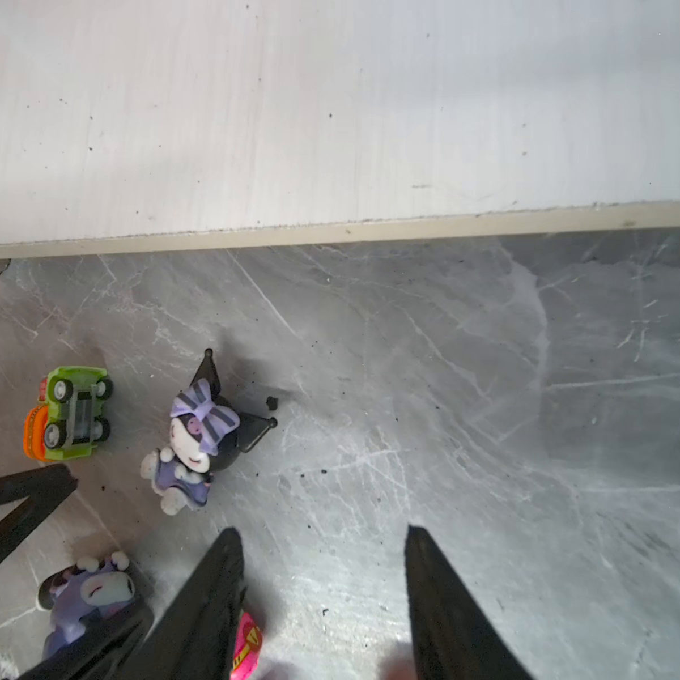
Query: How much lateral travel brings the tool tip in line with the orange-green car at (68, 428)?
[A] left: 5 in
[B] right: 5 in
Result: A
Query: If I want the fingers aimed exactly at the figurine at (83, 593), how do I shift them without going forward?
[A] right: 4 in, down: 4 in
[B] left: 4 in, up: 4 in
[C] right: 4 in, up: 4 in
[D] left: 4 in, down: 4 in
Result: D
Query: From where this photo was taken, how far away is the figurine at (83, 593)?
[A] 7 in
[B] 12 in
[C] 3 in
[D] 4 in
Result: A
